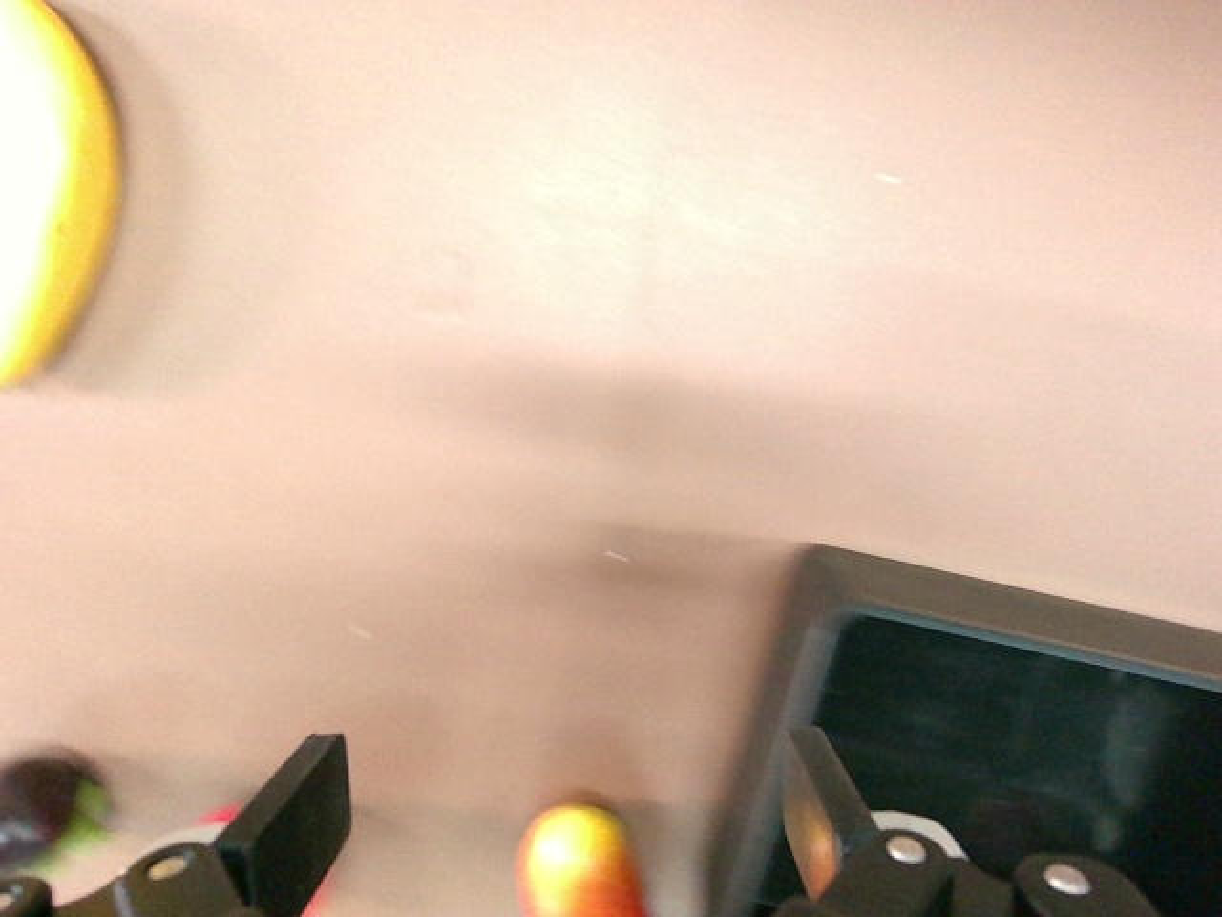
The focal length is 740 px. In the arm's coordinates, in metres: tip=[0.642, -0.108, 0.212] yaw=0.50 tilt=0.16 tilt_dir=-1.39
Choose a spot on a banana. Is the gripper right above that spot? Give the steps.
Banana: at (39, 191)
Where the gripper would land: (617, 486)
Offset right in the picture ~ -0.254 m
Offset up in the picture ~ 0.147 m
Picture right, in the arm's axes = (cos(yaw), sin(yaw)) = (cos(0.50), sin(0.50)) = (0.878, 0.479)
Picture up, in the arm's axes = (-sin(yaw), cos(yaw)) = (-0.479, 0.878)
Move = offset right * picture right + offset up * picture up = -0.254 * (0.878, 0.479) + 0.147 * (-0.479, 0.878) = (-0.293, 0.007) m
Target = tip + move = (0.642, -0.108) + (-0.293, 0.007) = (0.349, -0.101) m
Length of the move = sqrt((-0.293)**2 + 0.007**2) = 0.293 m
Lined up (within 0.02 m)? 0.293 >= 0.02, so no
